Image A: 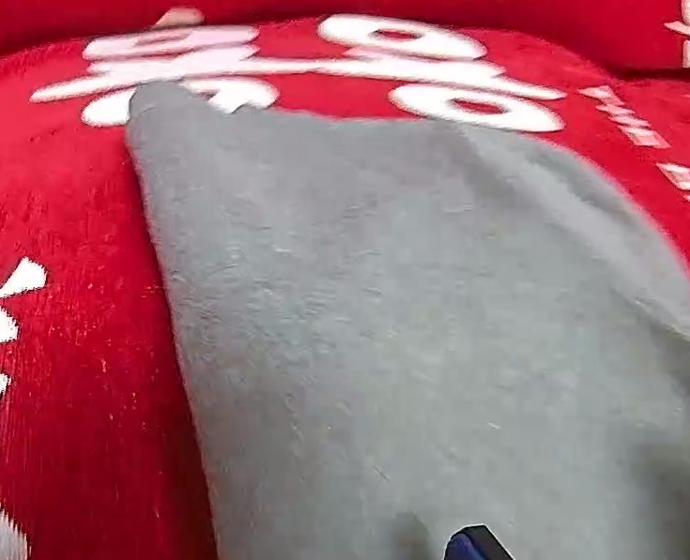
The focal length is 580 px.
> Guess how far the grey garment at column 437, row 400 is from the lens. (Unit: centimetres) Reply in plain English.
The grey garment at column 437, row 400 sits about 15.8cm away.
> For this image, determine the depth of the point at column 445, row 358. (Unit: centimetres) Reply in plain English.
Approximately 16.9cm.
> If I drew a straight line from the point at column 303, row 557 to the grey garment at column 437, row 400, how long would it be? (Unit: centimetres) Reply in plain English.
About 5.8cm, straight-line.
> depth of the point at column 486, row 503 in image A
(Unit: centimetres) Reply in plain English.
Roughly 14.2cm.
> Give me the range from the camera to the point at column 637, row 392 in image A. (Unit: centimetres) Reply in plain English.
17.6cm or so.
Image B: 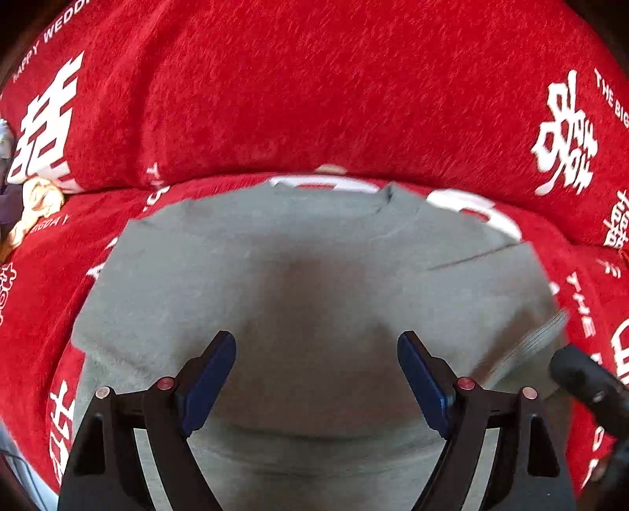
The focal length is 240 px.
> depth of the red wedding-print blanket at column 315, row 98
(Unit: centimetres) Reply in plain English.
It's roughly 19.0cm from the lens.
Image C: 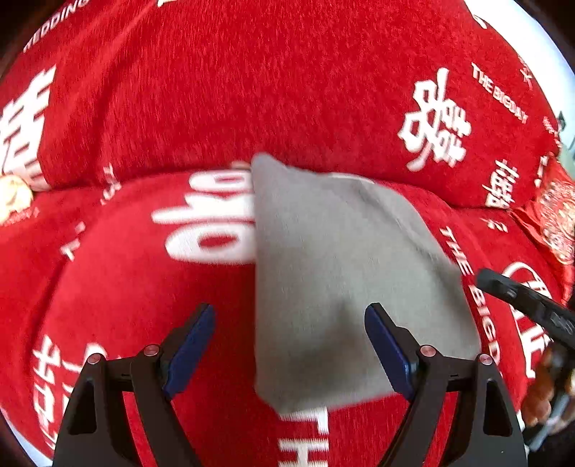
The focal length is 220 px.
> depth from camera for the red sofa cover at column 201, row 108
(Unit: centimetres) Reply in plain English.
24.0cm, roughly.
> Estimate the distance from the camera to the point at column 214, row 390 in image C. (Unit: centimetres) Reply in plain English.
14.0cm from the camera.
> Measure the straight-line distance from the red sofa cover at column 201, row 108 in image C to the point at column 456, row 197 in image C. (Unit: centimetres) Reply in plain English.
I'd say 54.6cm.
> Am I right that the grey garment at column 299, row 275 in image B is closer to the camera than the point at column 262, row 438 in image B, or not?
Nope
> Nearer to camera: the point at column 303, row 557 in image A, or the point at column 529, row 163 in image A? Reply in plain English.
Pretty sure it's the point at column 303, row 557 in image A.
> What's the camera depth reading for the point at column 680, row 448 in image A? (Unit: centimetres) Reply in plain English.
16.8cm, roughly.
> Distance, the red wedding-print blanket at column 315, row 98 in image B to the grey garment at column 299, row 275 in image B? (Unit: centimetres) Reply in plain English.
approx 16.8cm
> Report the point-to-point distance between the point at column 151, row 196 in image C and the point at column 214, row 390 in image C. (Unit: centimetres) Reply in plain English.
Looks like 28.2cm.
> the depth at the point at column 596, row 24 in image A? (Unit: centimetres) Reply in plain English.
About 56.2cm from the camera.
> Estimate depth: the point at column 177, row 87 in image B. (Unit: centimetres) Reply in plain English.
Approximately 17.7cm.
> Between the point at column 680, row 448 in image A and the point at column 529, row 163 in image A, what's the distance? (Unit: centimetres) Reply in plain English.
The distance is about 14.7cm.
